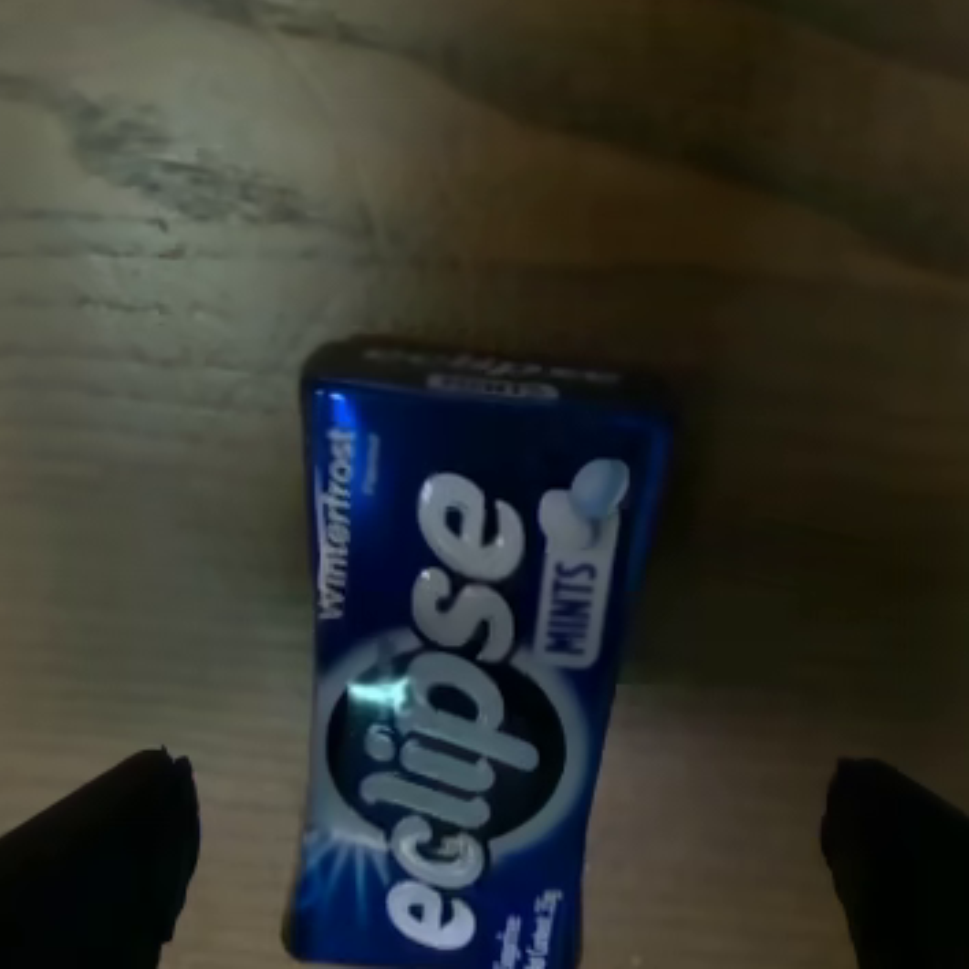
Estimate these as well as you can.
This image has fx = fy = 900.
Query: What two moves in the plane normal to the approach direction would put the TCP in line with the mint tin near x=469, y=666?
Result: left: 0.006 metres; up: 0.011 metres
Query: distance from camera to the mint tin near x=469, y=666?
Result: 0.096 metres
